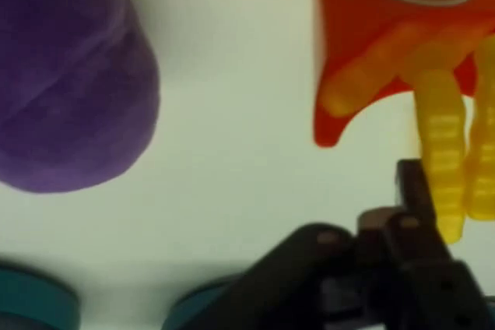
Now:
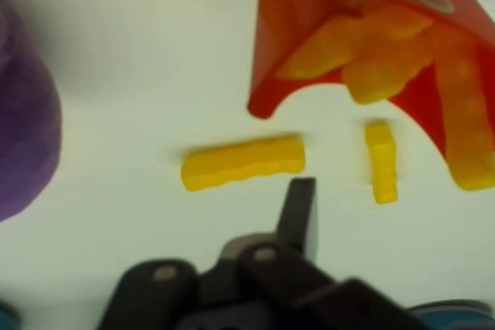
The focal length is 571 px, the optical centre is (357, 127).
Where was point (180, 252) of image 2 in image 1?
[233, 237]
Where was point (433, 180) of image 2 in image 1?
hidden
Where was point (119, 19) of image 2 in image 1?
[209, 3]
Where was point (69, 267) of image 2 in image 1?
[130, 249]
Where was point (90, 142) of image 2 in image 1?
[167, 123]
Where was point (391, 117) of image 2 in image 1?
hidden
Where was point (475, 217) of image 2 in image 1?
out of view
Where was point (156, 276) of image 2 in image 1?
on the gripper
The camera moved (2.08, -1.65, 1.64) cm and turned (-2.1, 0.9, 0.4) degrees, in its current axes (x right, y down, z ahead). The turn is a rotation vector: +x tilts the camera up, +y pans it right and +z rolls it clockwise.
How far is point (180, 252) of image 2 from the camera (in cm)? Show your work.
Same point in image 1: (233, 237)
Lens distortion: small
Without the rotation = (233, 237) rotated by (2.1, -0.9, -0.4) degrees = (225, 217)
Disparity in x = 225 − 180 = 45 px
Pixels from centre = 225 − 357 = -132 px
Depth = (focal length × move right − pixels from centre × move ahead) / disparity = (571 × 2.08 − (-132) × 1.64) / 45 = (1187.68 − (-216.48)) / 45 = 1404.16 / 45 = 31.2 cm
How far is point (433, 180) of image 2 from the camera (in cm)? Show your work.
Same point in image 1: hidden, so can't triangulate
Depth by eye ≈ 30.5 cm
